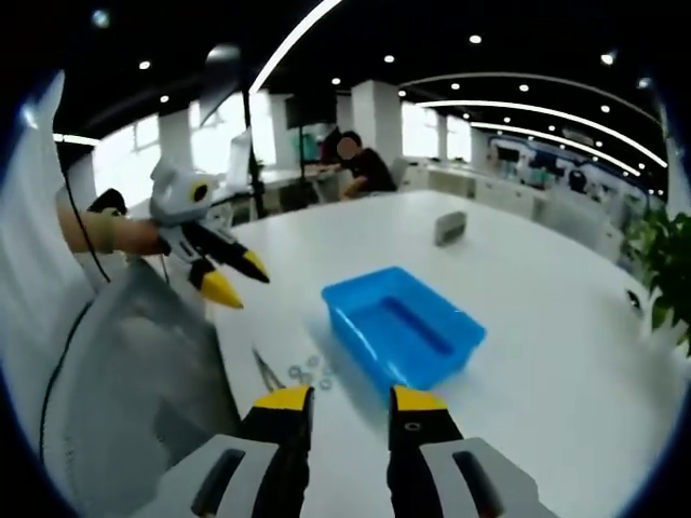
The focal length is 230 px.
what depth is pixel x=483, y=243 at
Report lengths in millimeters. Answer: 544mm
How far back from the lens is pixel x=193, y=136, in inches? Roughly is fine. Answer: 104in
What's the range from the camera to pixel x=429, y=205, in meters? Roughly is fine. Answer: 0.88m
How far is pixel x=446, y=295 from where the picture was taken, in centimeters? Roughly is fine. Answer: 36cm
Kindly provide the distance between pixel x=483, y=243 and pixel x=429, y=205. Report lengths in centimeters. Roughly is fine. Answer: 39cm
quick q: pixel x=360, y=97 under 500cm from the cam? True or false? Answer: true
